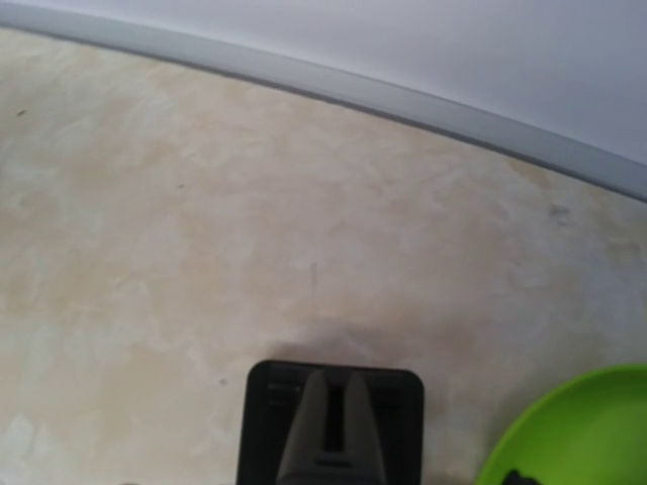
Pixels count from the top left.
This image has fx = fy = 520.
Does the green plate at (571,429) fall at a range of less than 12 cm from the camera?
No
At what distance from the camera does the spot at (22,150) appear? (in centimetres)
25.4 cm
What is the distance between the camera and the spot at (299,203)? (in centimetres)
23.7 cm
